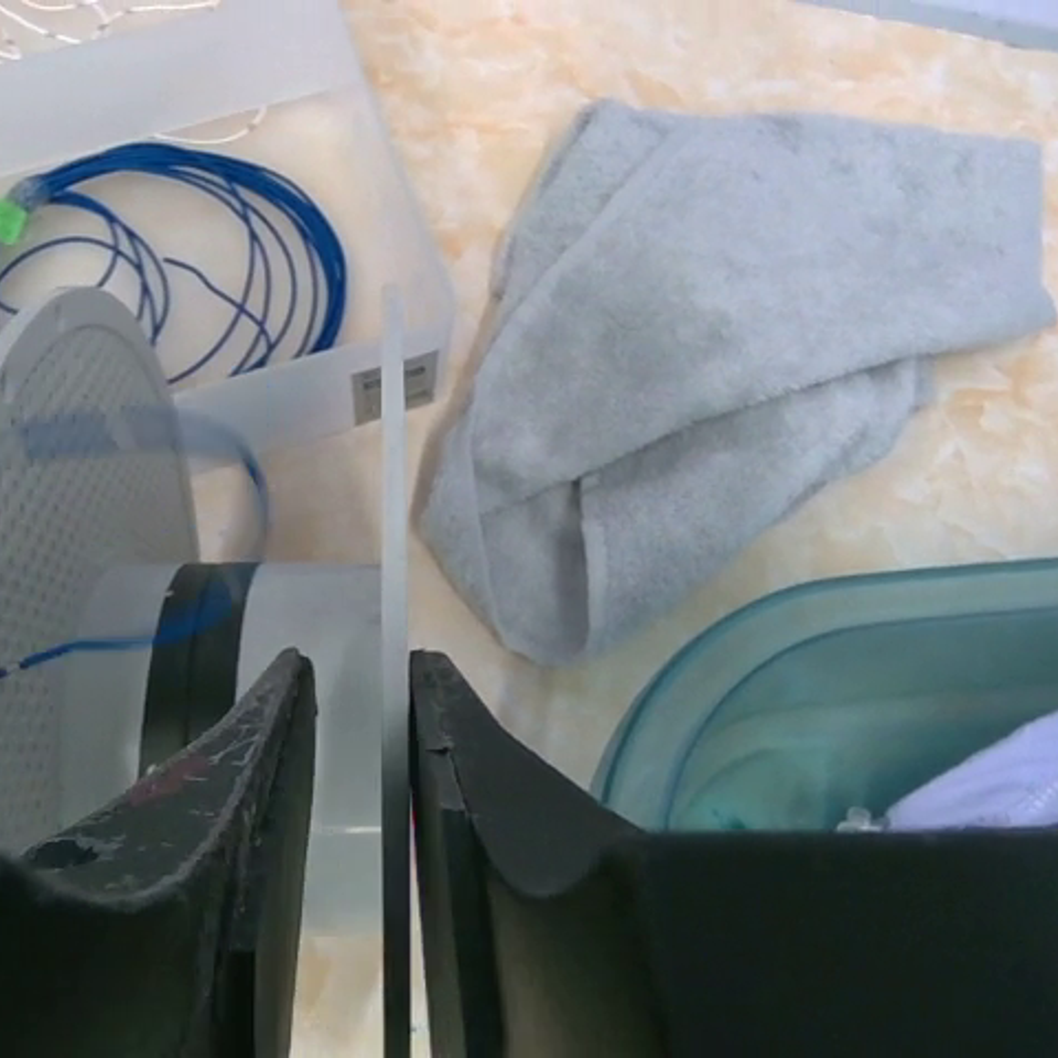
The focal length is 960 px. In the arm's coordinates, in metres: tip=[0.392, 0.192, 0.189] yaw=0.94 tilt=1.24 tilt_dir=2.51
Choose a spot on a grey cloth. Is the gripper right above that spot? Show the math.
Grey cloth: pixel (750, 263)
Where the gripper would land: (378, 790)
Error right in the picture ≈ 0.125 m
Error up in the picture ≈ 0.167 m
Picture right, in the arm's axes = (cos(yaw), sin(yaw)) = (cos(0.94), sin(0.94)) = (0.590, 0.808)
Picture up, in the arm's axes = (-sin(yaw), cos(yaw)) = (-0.808, 0.590)
Move = error right × picture right + error up × picture up = 0.125 × (0.590, 0.808) + 0.167 × (-0.808, 0.590) = (-0.061, 0.200) m
New position = tip + move = (0.392, 0.192) + (-0.061, 0.200) = (0.331, 0.392) m
Distance to move = √((-0.061)² + 0.200²) = 0.209 m
Lined up (within 0.02 m)? 0.209 ≥ 0.02, so no
